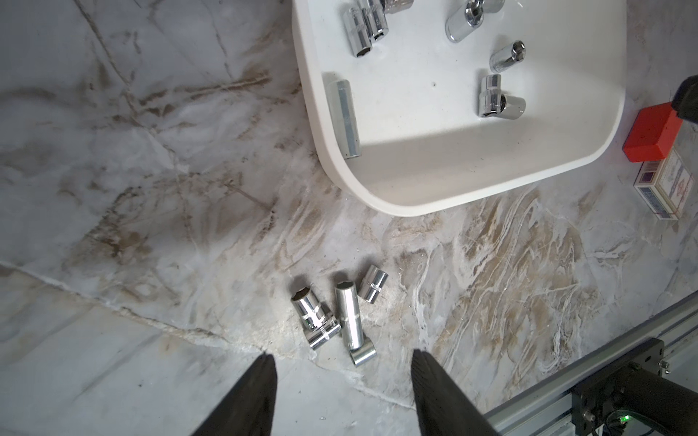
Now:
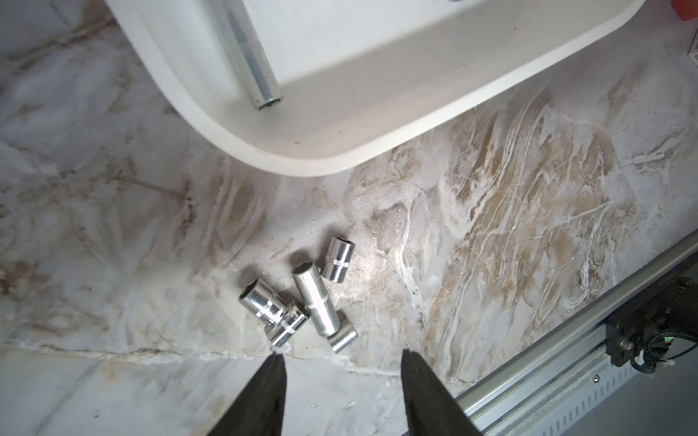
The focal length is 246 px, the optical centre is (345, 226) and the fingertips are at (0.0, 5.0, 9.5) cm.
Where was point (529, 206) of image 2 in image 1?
[517, 274]
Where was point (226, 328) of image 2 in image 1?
[270, 326]
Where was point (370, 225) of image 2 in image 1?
[398, 262]
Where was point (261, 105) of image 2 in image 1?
[347, 157]
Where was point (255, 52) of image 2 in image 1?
[352, 123]
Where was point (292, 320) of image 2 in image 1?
[330, 328]
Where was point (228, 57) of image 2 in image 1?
[332, 122]
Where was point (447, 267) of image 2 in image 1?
[451, 311]
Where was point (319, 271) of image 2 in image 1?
[356, 290]
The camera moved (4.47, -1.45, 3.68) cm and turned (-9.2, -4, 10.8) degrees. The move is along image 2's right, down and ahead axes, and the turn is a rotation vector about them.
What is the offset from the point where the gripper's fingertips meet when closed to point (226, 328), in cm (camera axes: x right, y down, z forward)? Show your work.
In image 1: (270, 326)
Lens distortion: small
Without the rotation = (270, 326) rotated by (9.2, 4, -10.8) degrees = (307, 291)
Shift in x = 307 − 226 = 81 px
Pixels from centre = 307 − 345 = -38 px
Depth = (focal length × move right − pixels from centre × move ahead) ÷ shift = (246 × 4.47 − (-38) × 3.68) ÷ 81 = (1099.62 − (-139.84)) ÷ 81 = 1239.46 ÷ 81 = 15.3 cm
Right of the camera ≈ -7.4 cm
Down from the camera ≈ 6.0 cm
Offset = (right, down, depth) − fingertips = (-7.4, 6.0, 15.3) − (0.0, 5.0, 9.5) = (-7.4, 1.0, 5.8) cm
Between the fingers? no
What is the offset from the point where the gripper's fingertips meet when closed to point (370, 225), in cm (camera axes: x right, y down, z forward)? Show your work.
In image 1: (398, 262)
Lens distortion: small
Without the rotation = (398, 262) rotated by (9.2, 4, -10.8) degrees = (418, 210)
Shift in x = 418 − 370 = 48 px
Pixels from centre = 418 − 345 = 73 px
Depth = (focal length × move right − pixels from centre × move ahead) ÷ shift = (246 × 4.47 − 73 × 3.68) ÷ 48 = (1099.62 − 268.64) ÷ 48 = 830.98 ÷ 48 = 17.3 cm
Right of the camera = (x − centre x) × depth ÷ focal length = (370 − 345) × 17.3 ÷ 246 = 1.8 cm
Down from the camera = (y − centre y) × depth ÷ focal length = (225 − 226) × 17.3 ÷ 246 = -0.1 cm
Offset = (right, down, depth) − fingertips = (1.8, -0.1, 17.3) − (0.0, 5.0, 9.5) = (1.8, -5.1, 7.8) cm
Between the fingers? no
